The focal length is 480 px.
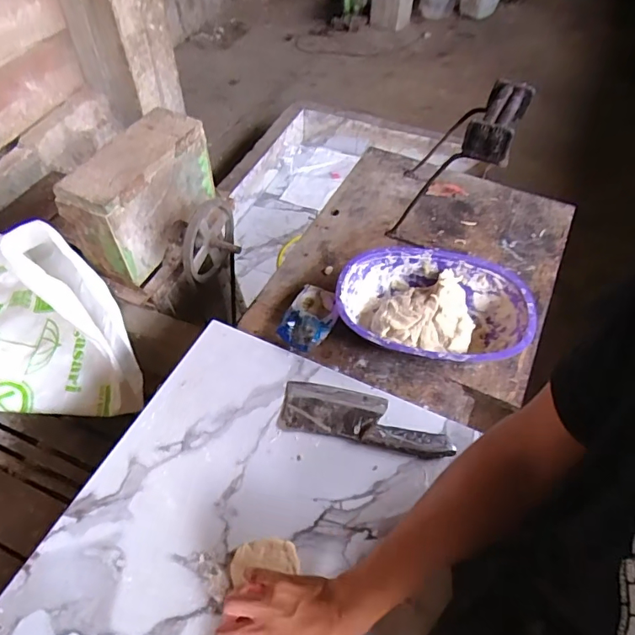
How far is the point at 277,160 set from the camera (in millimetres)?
2374

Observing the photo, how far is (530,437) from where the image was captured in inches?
15.22

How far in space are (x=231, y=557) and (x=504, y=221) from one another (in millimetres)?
798

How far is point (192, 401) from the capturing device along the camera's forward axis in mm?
714

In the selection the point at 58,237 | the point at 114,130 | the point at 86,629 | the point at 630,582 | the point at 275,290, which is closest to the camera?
the point at 630,582

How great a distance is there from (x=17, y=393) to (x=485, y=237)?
102.1cm

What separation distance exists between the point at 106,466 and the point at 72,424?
53.4 cm

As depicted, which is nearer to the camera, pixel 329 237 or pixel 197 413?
pixel 197 413

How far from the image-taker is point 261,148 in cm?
237.2

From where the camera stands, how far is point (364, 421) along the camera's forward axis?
691 millimetres

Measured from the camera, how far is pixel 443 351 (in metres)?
0.718

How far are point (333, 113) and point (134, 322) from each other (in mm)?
1760

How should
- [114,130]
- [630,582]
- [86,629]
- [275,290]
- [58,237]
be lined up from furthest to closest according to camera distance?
[114,130] > [58,237] > [275,290] > [86,629] > [630,582]

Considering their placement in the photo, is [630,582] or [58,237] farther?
[58,237]

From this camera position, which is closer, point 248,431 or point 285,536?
point 285,536

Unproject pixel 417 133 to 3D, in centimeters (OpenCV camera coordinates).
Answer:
(48.3, -89.2, 231.7)

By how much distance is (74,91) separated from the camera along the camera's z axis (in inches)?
70.71

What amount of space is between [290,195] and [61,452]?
166.7 cm

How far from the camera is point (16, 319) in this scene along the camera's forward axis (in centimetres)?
108.5

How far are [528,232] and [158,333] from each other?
2.676 feet

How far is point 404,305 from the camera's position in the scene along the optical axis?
789 millimetres

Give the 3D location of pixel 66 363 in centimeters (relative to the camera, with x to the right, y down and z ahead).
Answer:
(-55.6, 10.1, 104.2)

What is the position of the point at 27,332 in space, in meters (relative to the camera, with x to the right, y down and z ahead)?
(-0.659, 0.033, 1.069)
